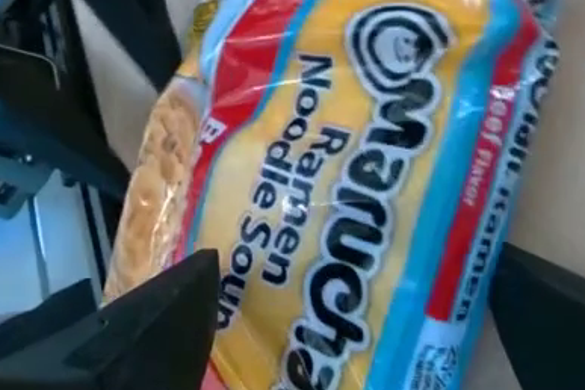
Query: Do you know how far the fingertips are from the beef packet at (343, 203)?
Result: 0.9 inches
